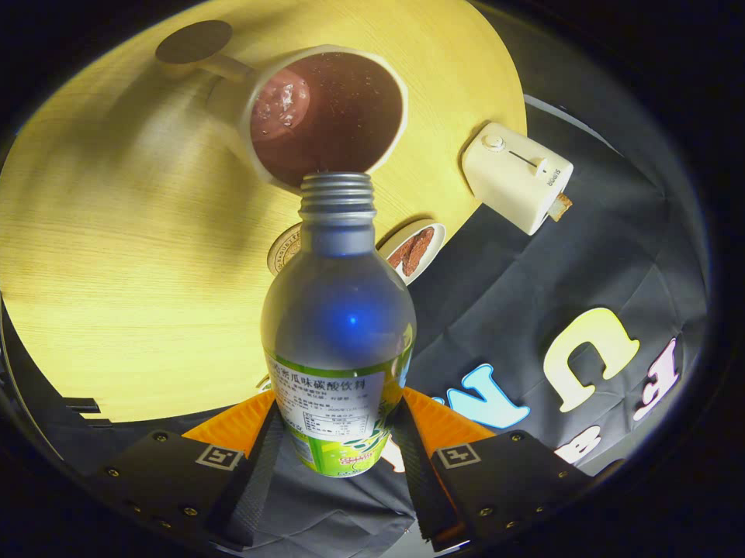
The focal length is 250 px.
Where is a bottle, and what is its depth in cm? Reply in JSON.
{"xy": [338, 310], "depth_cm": 8.0}
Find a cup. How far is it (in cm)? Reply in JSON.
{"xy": [325, 116], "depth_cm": 13.8}
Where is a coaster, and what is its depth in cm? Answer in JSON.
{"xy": [285, 248], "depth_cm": 28.1}
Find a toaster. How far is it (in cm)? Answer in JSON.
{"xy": [515, 174], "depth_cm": 28.2}
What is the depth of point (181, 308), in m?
0.25
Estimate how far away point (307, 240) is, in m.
0.09
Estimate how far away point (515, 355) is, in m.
0.55
